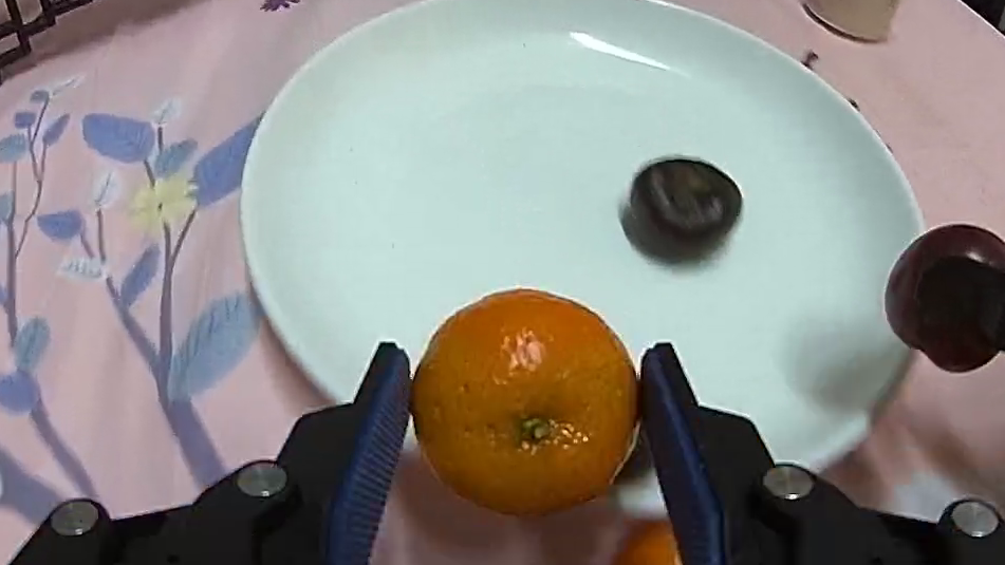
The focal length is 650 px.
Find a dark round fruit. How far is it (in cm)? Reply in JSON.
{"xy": [683, 205], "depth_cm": 22.3}
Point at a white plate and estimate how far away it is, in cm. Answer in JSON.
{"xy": [460, 153], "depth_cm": 26.7}
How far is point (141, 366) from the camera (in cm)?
18.6
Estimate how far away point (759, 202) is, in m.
0.26
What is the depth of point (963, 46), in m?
0.40
